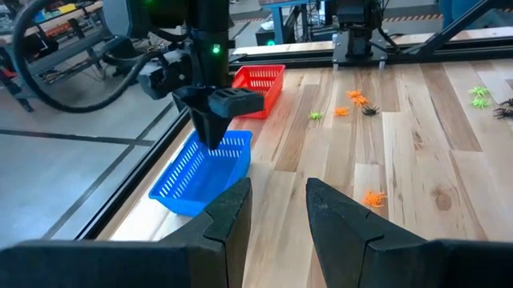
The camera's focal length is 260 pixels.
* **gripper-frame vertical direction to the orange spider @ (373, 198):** Down.
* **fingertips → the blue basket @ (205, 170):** 36.5 centimetres.
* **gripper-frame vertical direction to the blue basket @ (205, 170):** Down.
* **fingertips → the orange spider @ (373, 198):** 29.2 centimetres.
